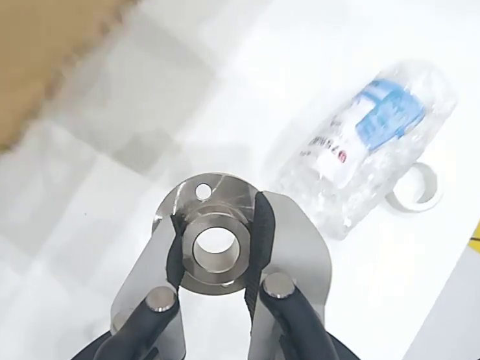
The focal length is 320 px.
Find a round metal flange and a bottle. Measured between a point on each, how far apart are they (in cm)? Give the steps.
Round metal flange: at (207, 201), depth ≈ 12.2 cm
Bottle: at (357, 156), depth ≈ 22.6 cm
Offset in the image plane ≈ 10.4 cm
Depth offset = 22.6 - 12.2 = 10.4 cm
Total distance = sqrt(offset in the image plane^2 + depth offset^2) = sqrt(10.4^2 + 10.4^2) = 14.7 cm
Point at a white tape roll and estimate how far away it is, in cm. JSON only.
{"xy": [418, 191], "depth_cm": 28.5}
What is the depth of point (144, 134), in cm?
26.8
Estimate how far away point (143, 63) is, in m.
0.269
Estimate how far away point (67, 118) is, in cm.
26.3
